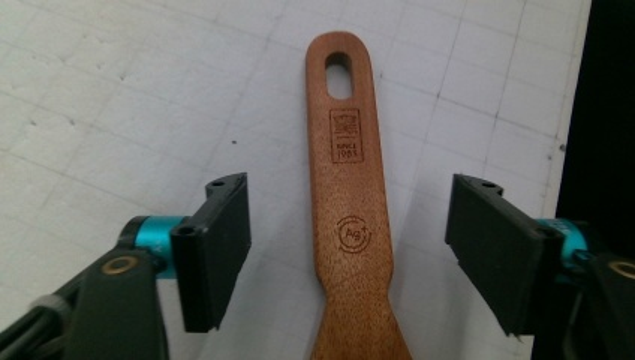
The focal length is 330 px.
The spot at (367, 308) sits 0.10 m from the camera.
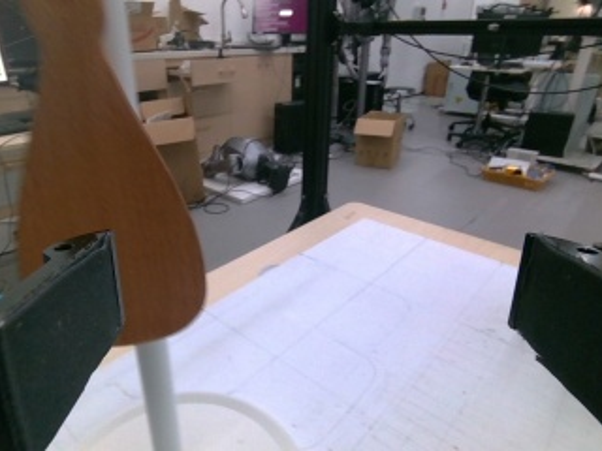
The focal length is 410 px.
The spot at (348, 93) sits 4.36 m from the camera.
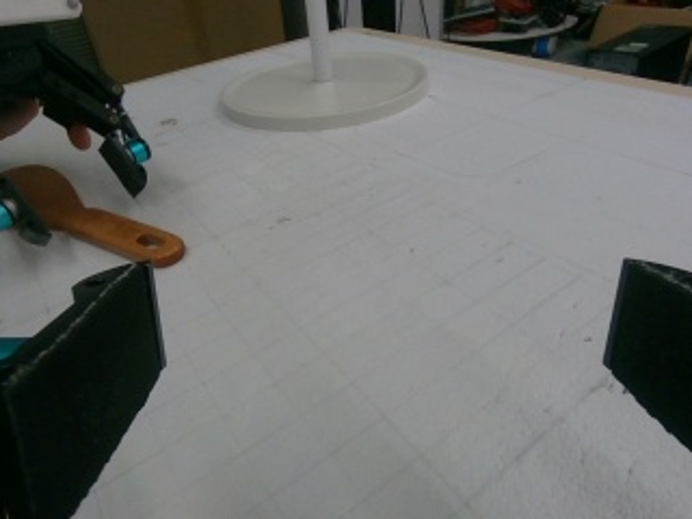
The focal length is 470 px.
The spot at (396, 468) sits 0.16 m from the camera.
